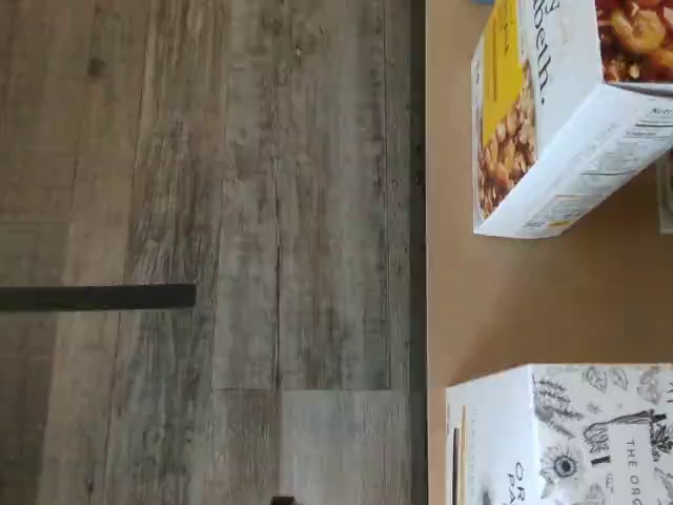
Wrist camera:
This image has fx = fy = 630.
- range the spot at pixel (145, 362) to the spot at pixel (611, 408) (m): 0.351
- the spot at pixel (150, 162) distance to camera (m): 0.504
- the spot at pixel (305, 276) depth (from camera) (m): 0.490
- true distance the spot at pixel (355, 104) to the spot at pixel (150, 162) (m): 0.172
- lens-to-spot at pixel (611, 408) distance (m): 0.218
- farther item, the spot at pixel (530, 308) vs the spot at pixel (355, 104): spot at pixel (355, 104)
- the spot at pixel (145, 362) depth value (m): 0.473
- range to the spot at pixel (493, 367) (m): 0.420
